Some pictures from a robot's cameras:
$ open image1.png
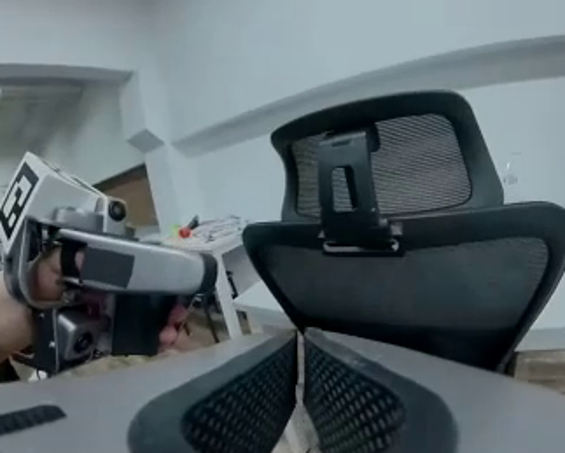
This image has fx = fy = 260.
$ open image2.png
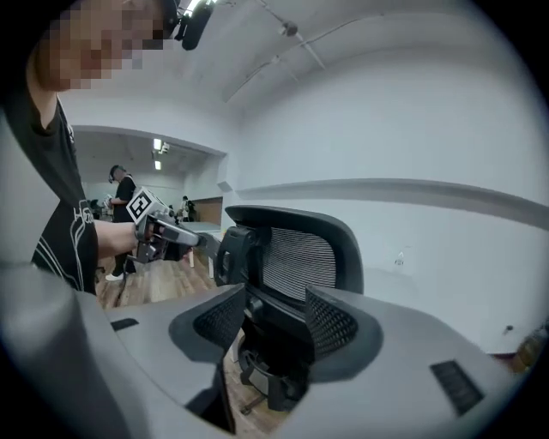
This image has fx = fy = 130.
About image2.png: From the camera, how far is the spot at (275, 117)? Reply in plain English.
Estimated at 59.2 inches.

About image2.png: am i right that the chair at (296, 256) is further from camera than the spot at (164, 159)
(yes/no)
No

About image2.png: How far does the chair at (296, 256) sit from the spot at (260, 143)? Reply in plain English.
It comes to 75.9 inches.

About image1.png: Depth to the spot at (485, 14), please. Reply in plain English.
28.8 inches or so.

